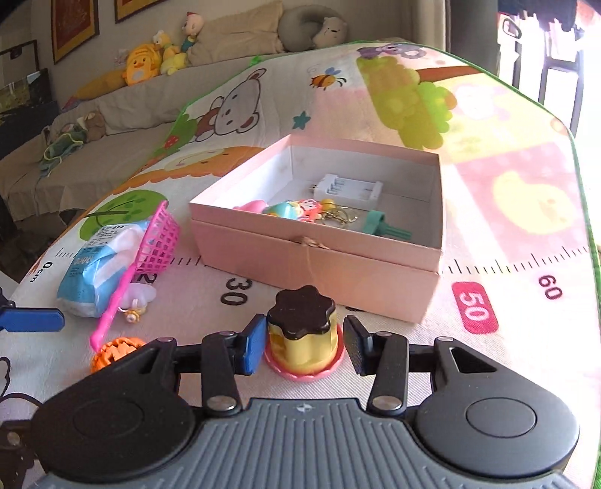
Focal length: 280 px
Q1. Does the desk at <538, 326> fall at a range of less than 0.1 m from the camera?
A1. nope

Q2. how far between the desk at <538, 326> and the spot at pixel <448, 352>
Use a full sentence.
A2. A string stretched from the desk at <538, 326> to the spot at pixel <448, 352> would measure 0.183 m.

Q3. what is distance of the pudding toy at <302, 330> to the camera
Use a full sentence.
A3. From where the picture was taken, the pudding toy at <302, 330> is about 0.127 m away.

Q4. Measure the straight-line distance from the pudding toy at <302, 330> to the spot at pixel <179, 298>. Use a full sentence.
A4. A string stretched from the pudding toy at <302, 330> to the spot at pixel <179, 298> would measure 0.148 m.

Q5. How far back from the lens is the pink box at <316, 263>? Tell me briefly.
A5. The pink box at <316, 263> sits 0.197 m from the camera.

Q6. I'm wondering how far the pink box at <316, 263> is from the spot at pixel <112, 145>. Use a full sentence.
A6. The real-world distance between the spot at pixel <112, 145> and the pink box at <316, 263> is approximately 1.397 m.

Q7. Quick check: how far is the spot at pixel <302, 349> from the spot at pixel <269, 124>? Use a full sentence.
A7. The vector from the spot at pixel <302, 349> to the spot at pixel <269, 124> has a length of 0.573 m.

